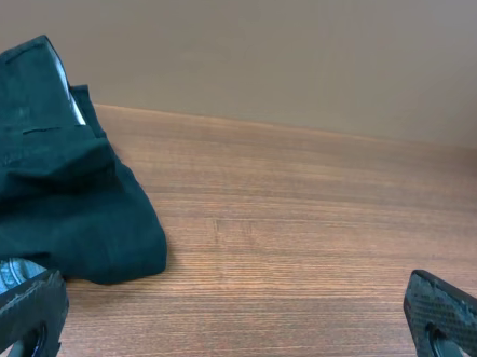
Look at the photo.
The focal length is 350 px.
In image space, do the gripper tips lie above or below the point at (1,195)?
Below

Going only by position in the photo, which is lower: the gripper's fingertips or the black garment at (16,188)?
The gripper's fingertips

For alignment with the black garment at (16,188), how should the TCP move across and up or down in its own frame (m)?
Left: 0.158 m; down: 0.053 m

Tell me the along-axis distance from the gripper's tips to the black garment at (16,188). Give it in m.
Approx. 0.144 m

